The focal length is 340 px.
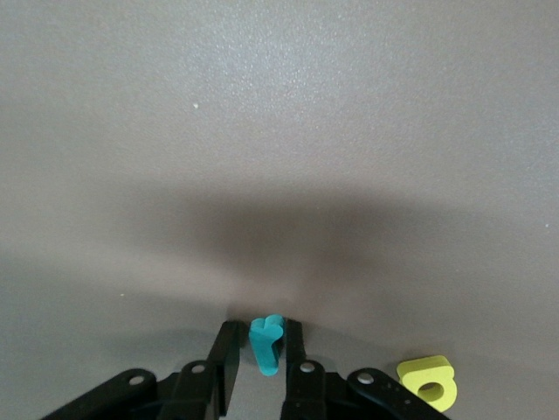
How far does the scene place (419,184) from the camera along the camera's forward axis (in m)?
0.142

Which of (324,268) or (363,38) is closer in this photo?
(363,38)

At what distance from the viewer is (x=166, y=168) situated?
0.142 metres

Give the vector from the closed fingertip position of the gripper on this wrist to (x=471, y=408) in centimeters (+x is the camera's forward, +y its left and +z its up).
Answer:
(0.0, -10.3, -3.3)

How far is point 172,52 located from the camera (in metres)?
0.132

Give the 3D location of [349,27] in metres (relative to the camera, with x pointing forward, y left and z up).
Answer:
(0.129, -0.026, 0.072)

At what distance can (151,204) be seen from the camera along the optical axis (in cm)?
14.5

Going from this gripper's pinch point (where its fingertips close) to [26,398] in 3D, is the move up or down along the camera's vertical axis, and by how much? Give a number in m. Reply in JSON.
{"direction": "down", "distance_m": 0.029}

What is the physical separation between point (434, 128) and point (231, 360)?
5.00 inches

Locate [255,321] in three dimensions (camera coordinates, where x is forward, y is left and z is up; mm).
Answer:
(152, 12, -48)

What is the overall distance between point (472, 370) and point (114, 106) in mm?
200

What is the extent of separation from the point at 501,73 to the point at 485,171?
38 millimetres

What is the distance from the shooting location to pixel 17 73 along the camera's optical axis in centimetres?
13.5

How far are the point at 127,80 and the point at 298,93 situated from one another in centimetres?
6.9

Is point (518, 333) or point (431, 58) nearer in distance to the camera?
point (431, 58)

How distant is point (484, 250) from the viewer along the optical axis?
0.147 metres

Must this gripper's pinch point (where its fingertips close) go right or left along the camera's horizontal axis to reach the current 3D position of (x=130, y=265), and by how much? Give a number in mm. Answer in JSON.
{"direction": "left", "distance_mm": 58}

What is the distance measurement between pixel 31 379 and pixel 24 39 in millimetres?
154

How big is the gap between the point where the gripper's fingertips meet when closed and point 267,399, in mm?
29

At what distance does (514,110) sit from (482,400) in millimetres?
135

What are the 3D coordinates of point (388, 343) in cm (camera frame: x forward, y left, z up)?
(15.8, -5.0, -6.1)

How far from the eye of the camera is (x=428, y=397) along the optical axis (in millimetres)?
159

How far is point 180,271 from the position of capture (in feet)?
0.498

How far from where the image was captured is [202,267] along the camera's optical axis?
0.496 feet
